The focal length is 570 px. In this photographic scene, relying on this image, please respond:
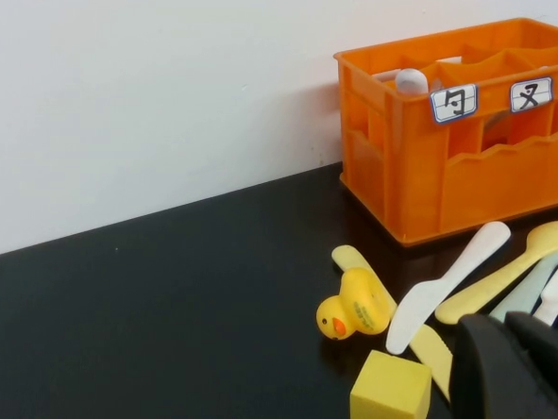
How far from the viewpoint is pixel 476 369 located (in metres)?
0.095

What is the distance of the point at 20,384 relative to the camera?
0.396 m

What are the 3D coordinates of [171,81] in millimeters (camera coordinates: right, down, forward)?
(-99, -117, 523)

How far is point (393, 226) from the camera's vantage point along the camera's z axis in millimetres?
492

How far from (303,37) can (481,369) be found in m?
0.497

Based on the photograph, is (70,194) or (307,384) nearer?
(307,384)

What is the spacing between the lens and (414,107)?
410mm

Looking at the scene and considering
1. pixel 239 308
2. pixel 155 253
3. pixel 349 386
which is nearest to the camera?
pixel 349 386

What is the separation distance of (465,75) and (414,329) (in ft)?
0.757

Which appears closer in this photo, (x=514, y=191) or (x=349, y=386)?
(x=349, y=386)

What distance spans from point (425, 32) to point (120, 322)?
16.35 inches

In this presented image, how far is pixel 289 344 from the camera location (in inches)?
15.78

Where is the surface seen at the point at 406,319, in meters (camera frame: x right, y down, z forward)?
(0.088, 0.076, 0.397)

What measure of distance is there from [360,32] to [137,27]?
21.8 centimetres

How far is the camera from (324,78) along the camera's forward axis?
0.580 meters

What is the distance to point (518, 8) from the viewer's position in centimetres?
62.6

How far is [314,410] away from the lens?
13.80 inches

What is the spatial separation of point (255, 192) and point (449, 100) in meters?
0.250

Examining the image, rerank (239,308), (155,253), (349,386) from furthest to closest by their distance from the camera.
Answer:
(155,253) > (239,308) > (349,386)

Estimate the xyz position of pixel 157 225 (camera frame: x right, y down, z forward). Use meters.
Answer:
(-0.121, 0.016, 0.565)

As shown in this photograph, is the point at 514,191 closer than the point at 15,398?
No

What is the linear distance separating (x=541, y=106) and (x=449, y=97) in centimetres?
9.0

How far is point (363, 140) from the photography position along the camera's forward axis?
50.4cm
